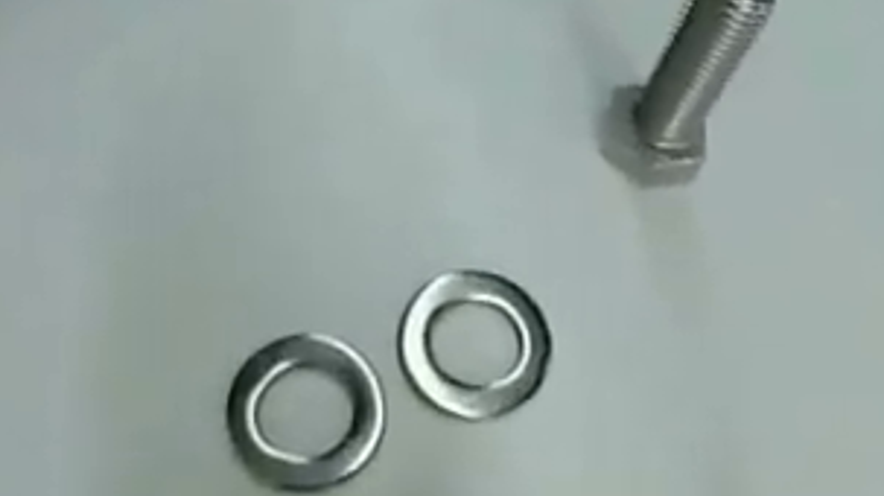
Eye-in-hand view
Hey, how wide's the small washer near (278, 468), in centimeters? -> 3.5
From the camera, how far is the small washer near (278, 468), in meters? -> 0.135
